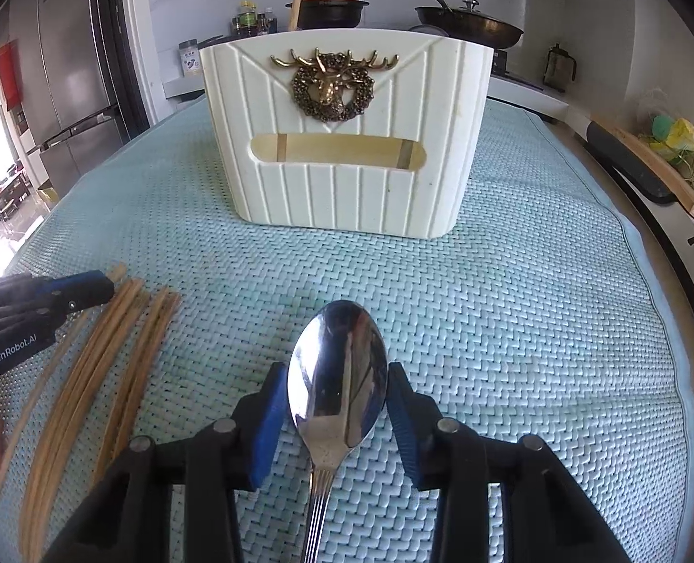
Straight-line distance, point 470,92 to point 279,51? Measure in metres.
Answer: 0.091 m.
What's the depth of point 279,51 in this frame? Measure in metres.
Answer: 0.103 m.
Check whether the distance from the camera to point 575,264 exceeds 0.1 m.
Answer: Yes.
